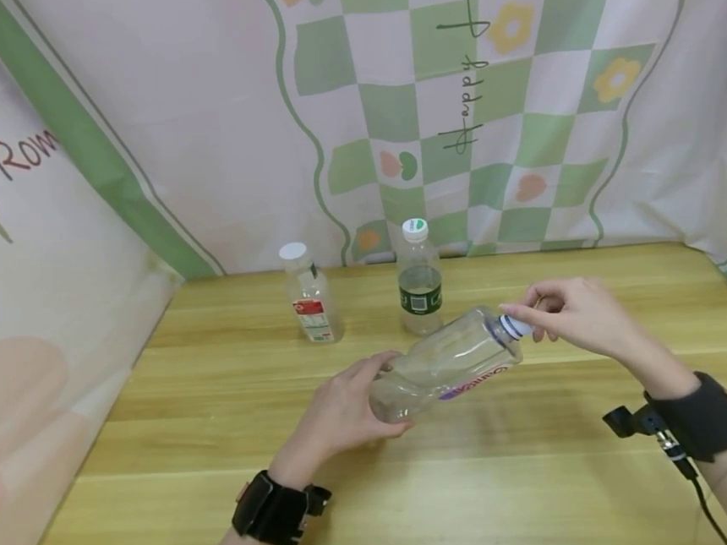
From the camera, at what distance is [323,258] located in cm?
80.4

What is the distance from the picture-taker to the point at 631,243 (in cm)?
73.2

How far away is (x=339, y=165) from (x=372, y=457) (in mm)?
469

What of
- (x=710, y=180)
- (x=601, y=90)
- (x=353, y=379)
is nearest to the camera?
(x=353, y=379)

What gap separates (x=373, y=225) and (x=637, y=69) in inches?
18.31

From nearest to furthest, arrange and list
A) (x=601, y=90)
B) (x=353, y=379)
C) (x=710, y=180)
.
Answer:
(x=353, y=379), (x=601, y=90), (x=710, y=180)

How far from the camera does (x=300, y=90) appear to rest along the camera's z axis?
21.69 inches

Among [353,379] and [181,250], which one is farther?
[181,250]

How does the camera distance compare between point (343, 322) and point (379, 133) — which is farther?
point (343, 322)

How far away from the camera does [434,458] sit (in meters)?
0.500

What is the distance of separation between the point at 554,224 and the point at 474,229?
0.462ft

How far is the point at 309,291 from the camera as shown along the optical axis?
0.604 m

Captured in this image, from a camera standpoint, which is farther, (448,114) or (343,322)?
(343,322)

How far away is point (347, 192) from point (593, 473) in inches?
22.18

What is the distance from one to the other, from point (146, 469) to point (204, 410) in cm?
10.0

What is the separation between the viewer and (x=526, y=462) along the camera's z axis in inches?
18.91

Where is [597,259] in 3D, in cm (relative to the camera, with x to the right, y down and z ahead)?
(44.2, -2.7, 72.6)

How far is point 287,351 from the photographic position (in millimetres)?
692

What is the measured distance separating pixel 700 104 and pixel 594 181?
173mm

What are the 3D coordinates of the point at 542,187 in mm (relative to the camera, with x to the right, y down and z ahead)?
(294, -156, 638)

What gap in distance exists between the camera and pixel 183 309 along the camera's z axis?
2.616 ft

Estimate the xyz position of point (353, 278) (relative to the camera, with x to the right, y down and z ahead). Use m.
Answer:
(-0.019, 0.013, 0.797)

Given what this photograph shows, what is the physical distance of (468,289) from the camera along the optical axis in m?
0.720
